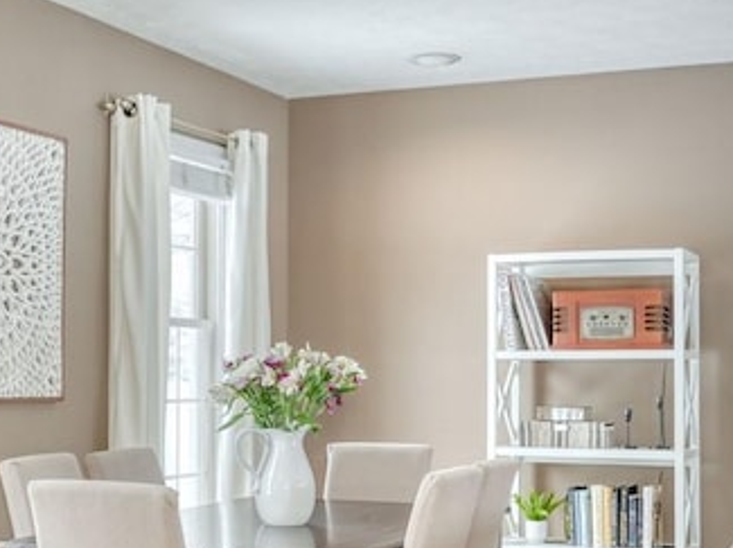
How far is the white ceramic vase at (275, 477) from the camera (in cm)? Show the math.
Endpoints: (275, 428), (275, 527)
Physical size ~ 29.0 cm
Apparent size = 527 - 428 = 99 px
Focal length ~ 1330 px
Distance = focal length * physical size / apparent size = 1330 * 29.0 / 99 = 389.6 cm
